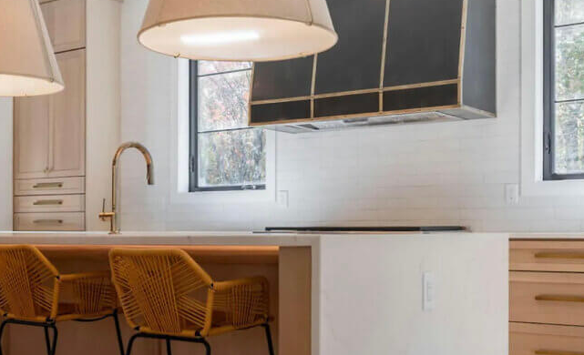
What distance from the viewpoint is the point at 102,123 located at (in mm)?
6714

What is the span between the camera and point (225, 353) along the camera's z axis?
9.43ft

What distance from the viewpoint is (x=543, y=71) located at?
5.03 metres

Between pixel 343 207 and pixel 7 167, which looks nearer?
pixel 343 207

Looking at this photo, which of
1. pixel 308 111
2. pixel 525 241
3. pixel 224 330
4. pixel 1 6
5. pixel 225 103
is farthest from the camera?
pixel 225 103

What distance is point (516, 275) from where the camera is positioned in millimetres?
4434

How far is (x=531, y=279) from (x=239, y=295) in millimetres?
2318

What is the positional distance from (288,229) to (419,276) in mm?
3103

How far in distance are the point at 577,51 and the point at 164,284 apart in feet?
11.0

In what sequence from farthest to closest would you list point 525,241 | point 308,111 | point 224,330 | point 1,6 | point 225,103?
point 225,103 > point 308,111 > point 525,241 > point 1,6 > point 224,330

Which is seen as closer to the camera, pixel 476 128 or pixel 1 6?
pixel 1 6

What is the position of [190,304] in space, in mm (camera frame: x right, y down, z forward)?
(-274, 343, 2384)

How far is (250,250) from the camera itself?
103 inches

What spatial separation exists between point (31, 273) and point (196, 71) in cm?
401

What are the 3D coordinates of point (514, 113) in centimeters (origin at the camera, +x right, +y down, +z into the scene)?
(123, -36, 503)

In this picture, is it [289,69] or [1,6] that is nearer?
[1,6]

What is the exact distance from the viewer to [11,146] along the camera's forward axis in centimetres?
705

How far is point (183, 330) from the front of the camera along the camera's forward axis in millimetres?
2389

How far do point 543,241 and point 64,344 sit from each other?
232cm

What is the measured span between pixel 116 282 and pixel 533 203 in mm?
3035

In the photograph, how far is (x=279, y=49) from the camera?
291 cm

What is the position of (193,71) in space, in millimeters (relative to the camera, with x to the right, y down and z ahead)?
(-745, -799, 6649)

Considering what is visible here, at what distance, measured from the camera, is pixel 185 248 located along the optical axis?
8.79 ft
